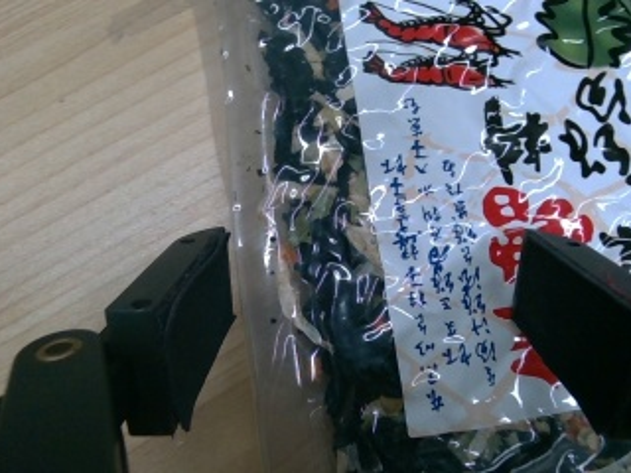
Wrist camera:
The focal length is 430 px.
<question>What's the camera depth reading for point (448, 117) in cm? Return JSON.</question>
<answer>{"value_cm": 11.1}</answer>
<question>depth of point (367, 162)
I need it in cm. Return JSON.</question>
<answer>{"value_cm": 9.5}</answer>
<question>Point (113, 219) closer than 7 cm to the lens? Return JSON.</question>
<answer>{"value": false}</answer>
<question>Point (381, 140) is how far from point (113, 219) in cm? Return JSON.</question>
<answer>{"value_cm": 7.7}</answer>
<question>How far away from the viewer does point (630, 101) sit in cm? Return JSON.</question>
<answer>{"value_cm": 11.1}</answer>
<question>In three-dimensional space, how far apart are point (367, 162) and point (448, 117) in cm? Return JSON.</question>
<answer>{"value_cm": 3.2}</answer>
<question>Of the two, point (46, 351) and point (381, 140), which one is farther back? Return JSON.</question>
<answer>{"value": "point (381, 140)"}</answer>
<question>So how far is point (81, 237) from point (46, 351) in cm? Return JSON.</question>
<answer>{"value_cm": 6.2}</answer>
